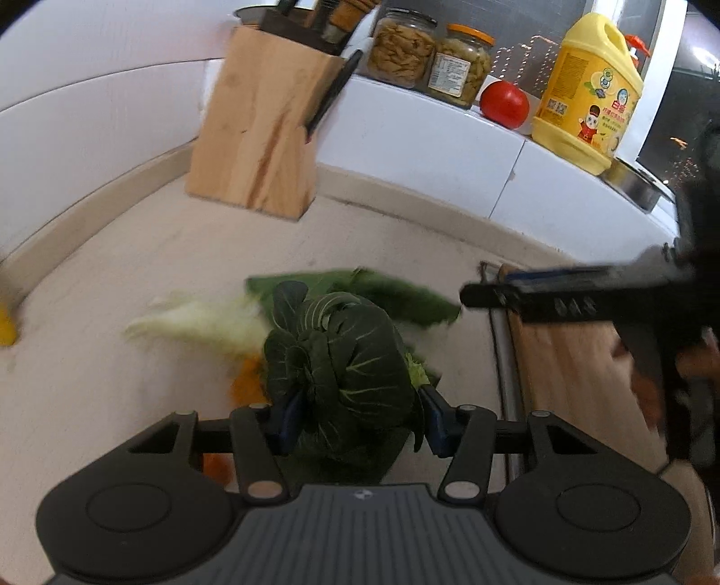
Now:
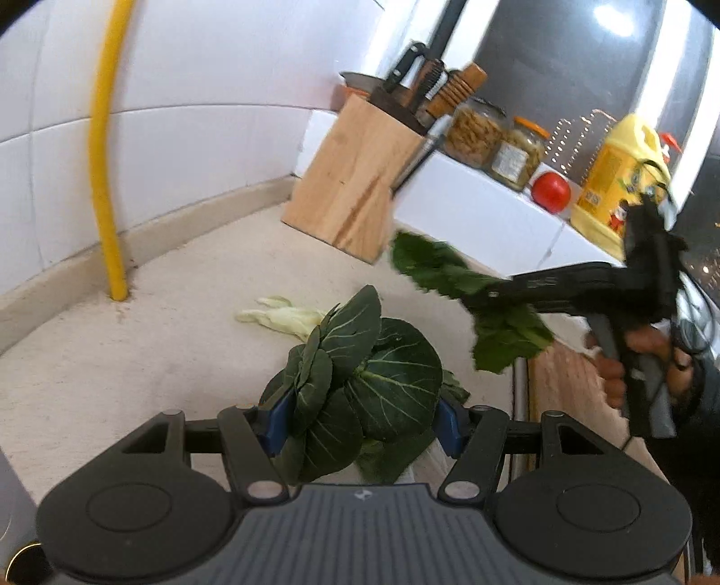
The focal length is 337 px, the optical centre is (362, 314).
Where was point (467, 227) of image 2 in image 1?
[408, 157]
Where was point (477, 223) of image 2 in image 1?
[420, 151]
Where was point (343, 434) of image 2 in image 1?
moved
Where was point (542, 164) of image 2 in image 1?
[490, 75]
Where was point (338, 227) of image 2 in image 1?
[248, 185]
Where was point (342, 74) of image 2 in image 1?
[237, 14]
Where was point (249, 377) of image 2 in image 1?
[148, 410]
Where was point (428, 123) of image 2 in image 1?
[336, 39]
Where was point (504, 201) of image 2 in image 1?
[449, 121]
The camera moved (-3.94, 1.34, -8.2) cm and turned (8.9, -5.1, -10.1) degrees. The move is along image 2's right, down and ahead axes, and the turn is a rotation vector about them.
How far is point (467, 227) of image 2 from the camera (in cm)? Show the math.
In image 1: (408, 157)
Lens distortion: too large to triangulate
Estimated depth: about 50.2 cm
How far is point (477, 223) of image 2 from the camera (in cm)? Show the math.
In image 1: (420, 151)
Lens distortion: too large to triangulate
Estimated depth: about 49.3 cm
